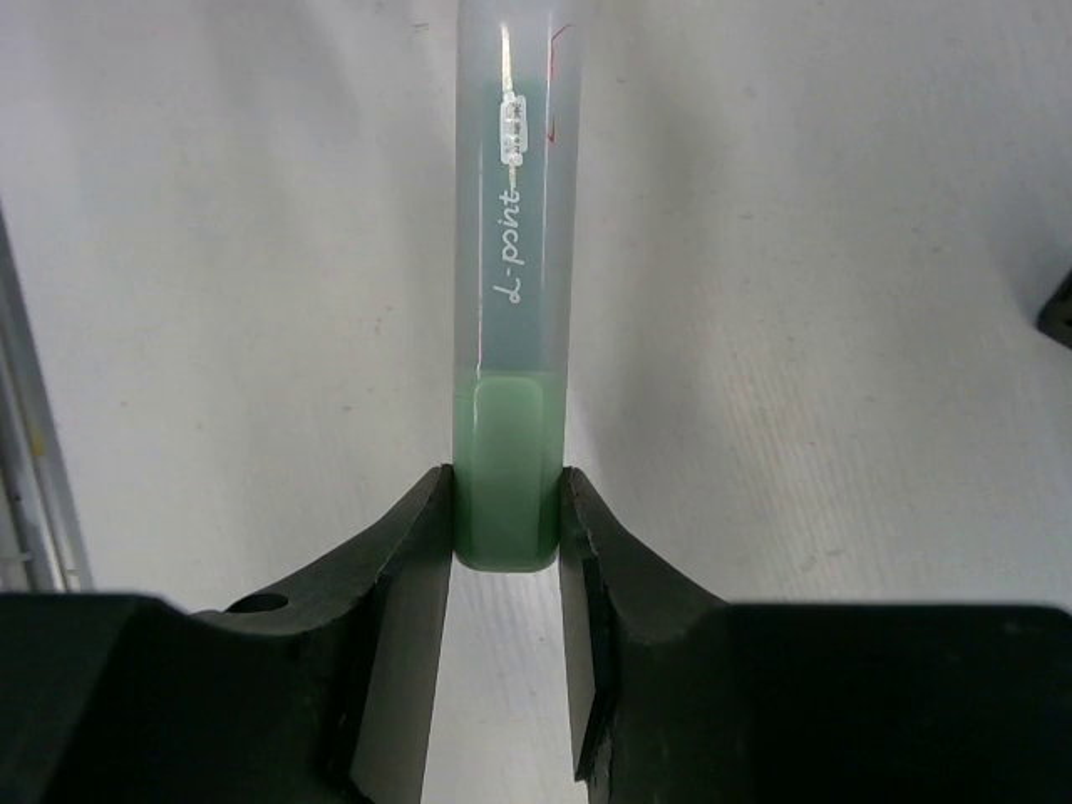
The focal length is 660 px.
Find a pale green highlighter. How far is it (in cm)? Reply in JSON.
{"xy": [520, 46], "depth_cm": 11.8}
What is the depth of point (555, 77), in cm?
12.0
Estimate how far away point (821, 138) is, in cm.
21.1
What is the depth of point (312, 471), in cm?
25.2
